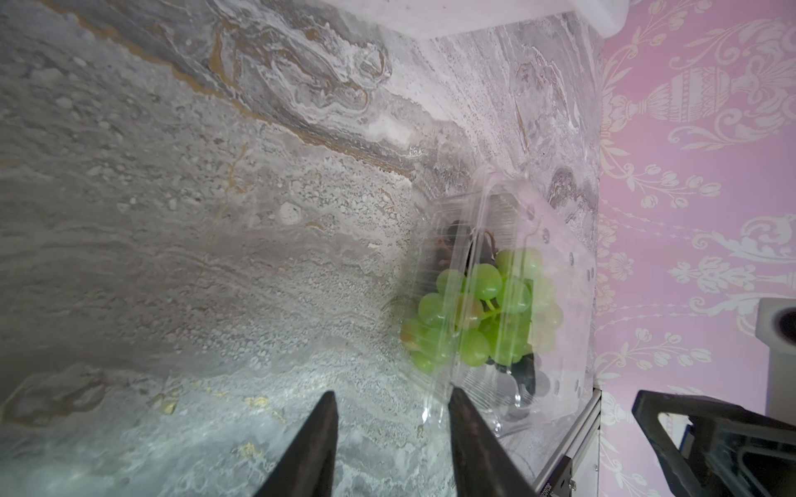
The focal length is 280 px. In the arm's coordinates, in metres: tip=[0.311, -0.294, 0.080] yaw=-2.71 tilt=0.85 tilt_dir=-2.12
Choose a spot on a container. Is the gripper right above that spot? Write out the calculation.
Container: pixel (496, 325)
Going straight down, the gripper lands at: (307, 345)
Error right in the picture: about 0.084 m
Error up in the picture: about 0.005 m
Picture right, in the arm's axes = (cos(yaw), sin(yaw)) = (cos(-2.71), sin(-2.71)) = (-0.908, -0.418)
Picture up, in the arm's axes = (-sin(yaw), cos(yaw)) = (0.418, -0.908)
Move = error right * picture right + error up * picture up = 0.084 * (-0.908, -0.418) + 0.005 * (0.418, -0.908) = (-0.074, -0.040) m
Goal = tip + move = (0.311, -0.294) + (-0.074, -0.040) = (0.237, -0.334) m
Length of the move = sqrt((-0.074)^2 + (-0.040)^2) = 0.084 m
Lined up (within 0.02 m)? 0.084 >= 0.02, so no
